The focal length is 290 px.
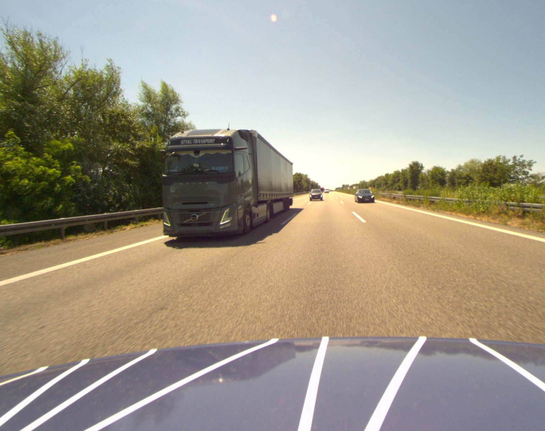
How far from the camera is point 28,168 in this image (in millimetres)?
12855

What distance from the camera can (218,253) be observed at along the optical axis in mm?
8459

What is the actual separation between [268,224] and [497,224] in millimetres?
10120

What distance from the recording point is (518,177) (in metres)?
41.1

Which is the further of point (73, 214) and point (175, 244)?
point (73, 214)

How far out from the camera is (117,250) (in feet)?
32.6

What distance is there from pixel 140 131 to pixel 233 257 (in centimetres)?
1788

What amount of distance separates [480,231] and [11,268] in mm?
13456

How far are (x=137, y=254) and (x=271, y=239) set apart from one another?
390 cm

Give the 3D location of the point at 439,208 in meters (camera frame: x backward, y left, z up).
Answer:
(-16.35, -10.47, 0.41)

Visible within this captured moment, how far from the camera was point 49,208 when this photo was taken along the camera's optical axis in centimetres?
1270

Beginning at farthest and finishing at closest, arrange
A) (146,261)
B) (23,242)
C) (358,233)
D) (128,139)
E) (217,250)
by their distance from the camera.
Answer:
(128,139) → (23,242) → (358,233) → (217,250) → (146,261)

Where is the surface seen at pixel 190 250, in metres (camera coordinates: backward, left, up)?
(-9.14, 2.27, -0.98)

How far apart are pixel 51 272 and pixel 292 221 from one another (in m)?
9.62

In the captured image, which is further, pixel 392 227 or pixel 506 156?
pixel 506 156

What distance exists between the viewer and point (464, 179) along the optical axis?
5791 centimetres

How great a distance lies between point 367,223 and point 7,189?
14.1 meters

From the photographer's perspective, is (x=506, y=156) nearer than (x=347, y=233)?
No

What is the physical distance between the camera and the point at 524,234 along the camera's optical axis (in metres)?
7.86

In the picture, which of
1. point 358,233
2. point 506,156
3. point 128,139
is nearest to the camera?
point 358,233

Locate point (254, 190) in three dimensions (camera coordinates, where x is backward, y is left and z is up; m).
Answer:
(-11.73, 0.61, 1.01)

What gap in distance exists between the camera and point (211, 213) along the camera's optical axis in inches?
376

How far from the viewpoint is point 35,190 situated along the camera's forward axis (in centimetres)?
1281
